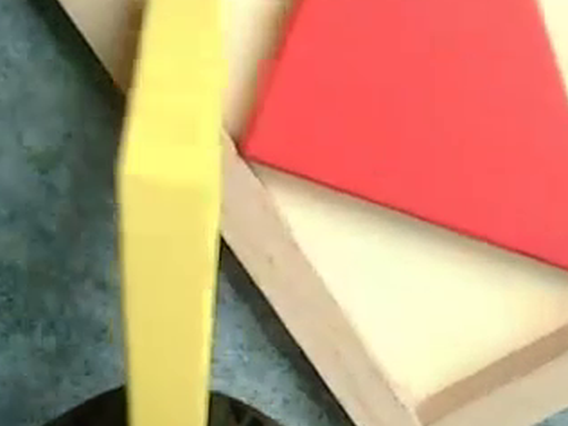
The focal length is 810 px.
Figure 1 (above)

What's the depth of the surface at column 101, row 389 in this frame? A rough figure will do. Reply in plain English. About 0.15 m from the camera.
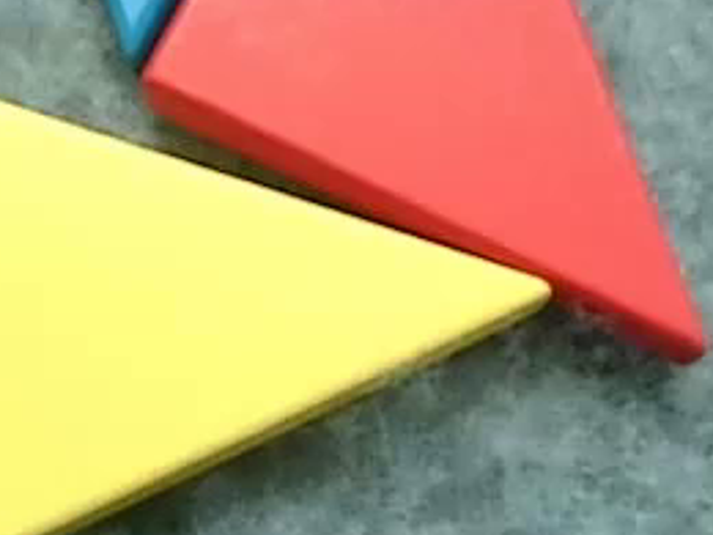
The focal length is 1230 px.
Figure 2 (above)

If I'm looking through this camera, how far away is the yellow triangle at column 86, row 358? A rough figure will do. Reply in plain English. The depth is 0.13 m.
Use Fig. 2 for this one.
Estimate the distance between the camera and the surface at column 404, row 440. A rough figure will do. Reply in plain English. Depth: 0.14 m.
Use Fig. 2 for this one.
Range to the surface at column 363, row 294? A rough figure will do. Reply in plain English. Maybe 0.13 m.
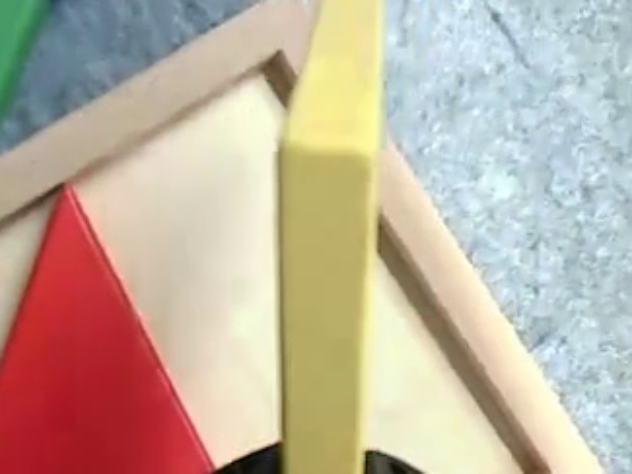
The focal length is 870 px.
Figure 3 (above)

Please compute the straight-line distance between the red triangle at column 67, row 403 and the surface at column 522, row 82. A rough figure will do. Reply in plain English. About 0.12 m.
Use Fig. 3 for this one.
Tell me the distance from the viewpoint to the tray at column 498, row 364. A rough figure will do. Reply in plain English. Maybe 0.18 m.
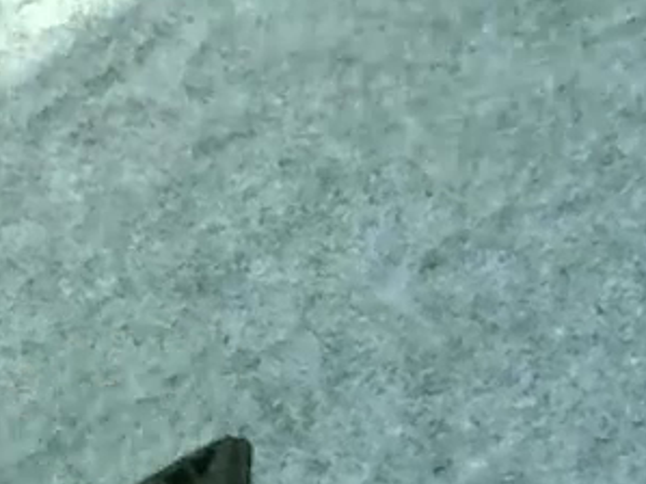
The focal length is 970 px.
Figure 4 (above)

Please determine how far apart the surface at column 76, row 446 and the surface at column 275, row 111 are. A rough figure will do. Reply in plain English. ~0.07 m
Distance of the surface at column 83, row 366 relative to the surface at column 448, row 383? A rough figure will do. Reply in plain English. It comes to 0.07 m.
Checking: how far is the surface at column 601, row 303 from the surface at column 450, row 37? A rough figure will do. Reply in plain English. About 0.05 m apart.
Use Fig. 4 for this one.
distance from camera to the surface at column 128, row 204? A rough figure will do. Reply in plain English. Estimated at 0.18 m.
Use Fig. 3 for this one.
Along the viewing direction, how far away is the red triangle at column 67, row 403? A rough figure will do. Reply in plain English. 0.16 m from the camera.
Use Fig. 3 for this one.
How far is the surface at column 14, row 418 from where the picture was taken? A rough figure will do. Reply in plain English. Approximately 0.16 m.
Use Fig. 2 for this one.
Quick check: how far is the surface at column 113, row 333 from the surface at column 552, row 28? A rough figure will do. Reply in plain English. Looks like 0.06 m.
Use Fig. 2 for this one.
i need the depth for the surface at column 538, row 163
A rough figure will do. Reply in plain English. Roughly 0.14 m.
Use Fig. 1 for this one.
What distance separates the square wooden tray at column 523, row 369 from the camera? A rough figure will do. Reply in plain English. I'd estimate 0.14 m.
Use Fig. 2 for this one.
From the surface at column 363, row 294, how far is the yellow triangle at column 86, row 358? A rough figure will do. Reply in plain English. They're about 0.03 m apart.
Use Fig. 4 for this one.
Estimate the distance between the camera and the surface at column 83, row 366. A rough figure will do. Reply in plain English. Its depth is about 0.18 m.
